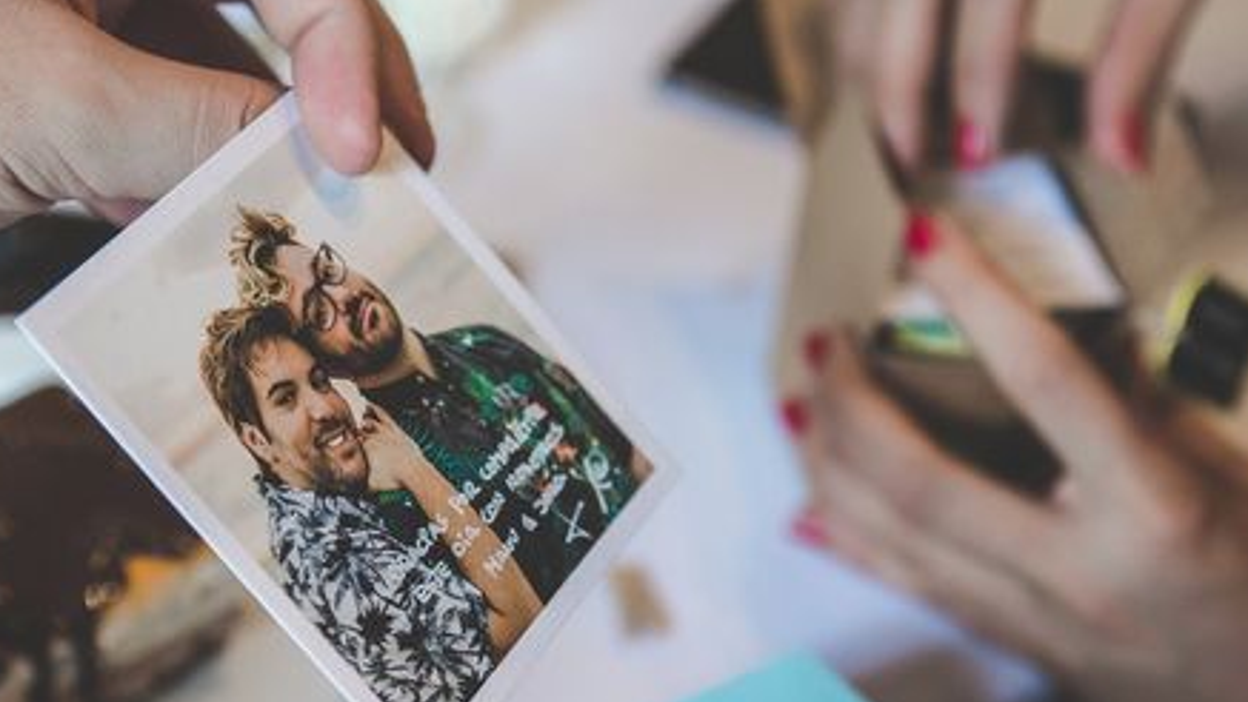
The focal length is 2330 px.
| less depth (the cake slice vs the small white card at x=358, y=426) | the small white card |
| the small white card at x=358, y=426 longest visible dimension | 9.4 centimetres |
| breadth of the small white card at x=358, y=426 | 6.5 centimetres |
